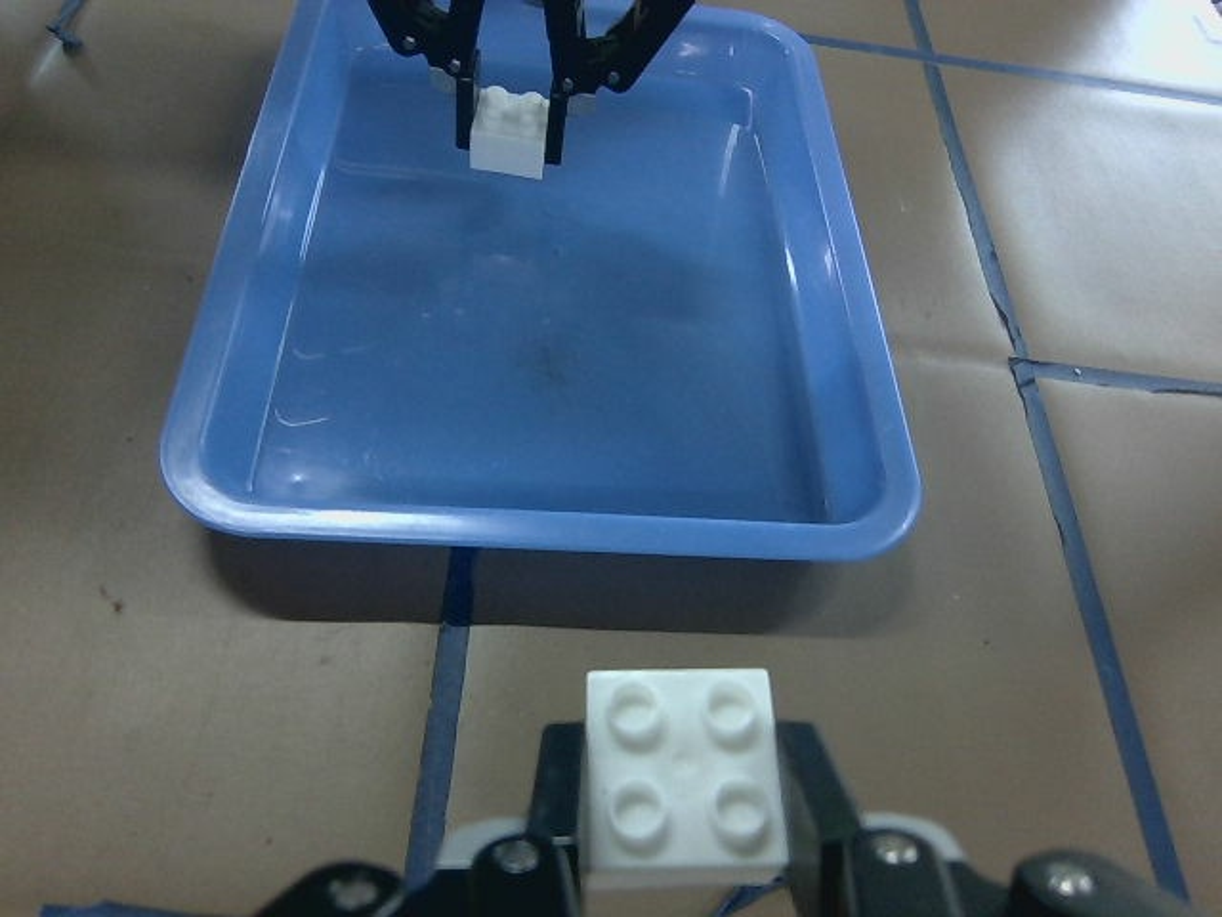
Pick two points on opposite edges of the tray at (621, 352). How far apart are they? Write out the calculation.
Actual size ≈ 26.0 cm
Edge pixels: (216, 261), (870, 288)
Size in pixels = √((870 - 216)² + (288 - 261)²) = 655 px
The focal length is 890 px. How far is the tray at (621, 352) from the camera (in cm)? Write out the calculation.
Distance = focal length · actual size / size in pixels = 890 · 26.0 / 655 = 35.3 cm
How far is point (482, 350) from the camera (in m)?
0.367
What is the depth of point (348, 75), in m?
0.454
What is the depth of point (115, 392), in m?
0.335
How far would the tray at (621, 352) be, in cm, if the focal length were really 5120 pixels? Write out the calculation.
Distance = focal length · actual size / size in pixels = 5120 · 26.0 / 655 = 203.2 cm
